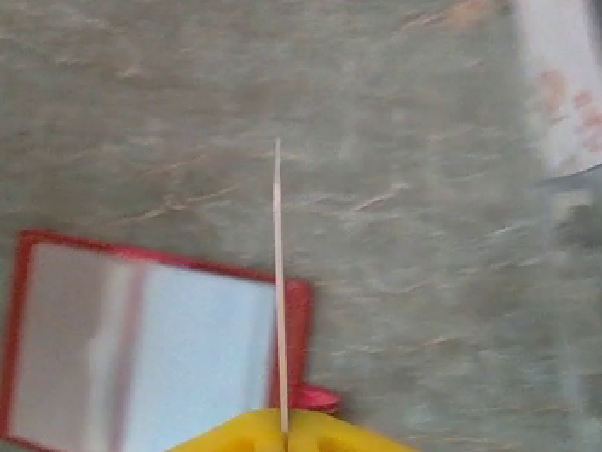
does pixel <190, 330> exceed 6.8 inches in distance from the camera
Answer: yes
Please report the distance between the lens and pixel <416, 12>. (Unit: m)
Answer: 0.258
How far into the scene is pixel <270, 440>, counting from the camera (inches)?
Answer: 3.2
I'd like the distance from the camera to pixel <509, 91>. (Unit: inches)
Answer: 9.6
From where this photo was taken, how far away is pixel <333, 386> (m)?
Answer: 0.271
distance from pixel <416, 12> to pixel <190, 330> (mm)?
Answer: 165
